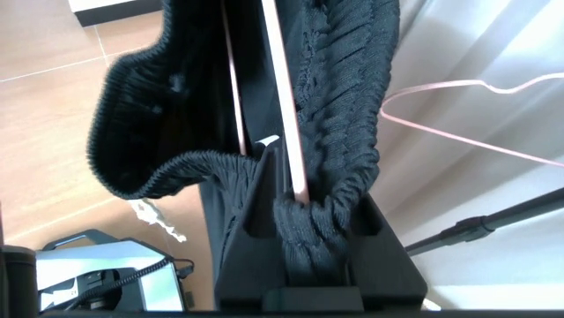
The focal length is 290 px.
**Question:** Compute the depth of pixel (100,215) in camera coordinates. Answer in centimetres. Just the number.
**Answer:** 110.7

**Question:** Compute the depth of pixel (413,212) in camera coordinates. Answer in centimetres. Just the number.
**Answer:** 95.7

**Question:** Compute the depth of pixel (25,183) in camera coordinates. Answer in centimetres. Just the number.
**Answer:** 112.0

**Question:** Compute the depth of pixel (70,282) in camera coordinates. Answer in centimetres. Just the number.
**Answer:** 81.8

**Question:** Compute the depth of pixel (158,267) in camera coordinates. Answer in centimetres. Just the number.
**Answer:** 86.3

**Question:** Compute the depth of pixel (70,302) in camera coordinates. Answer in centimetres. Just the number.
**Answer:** 79.7

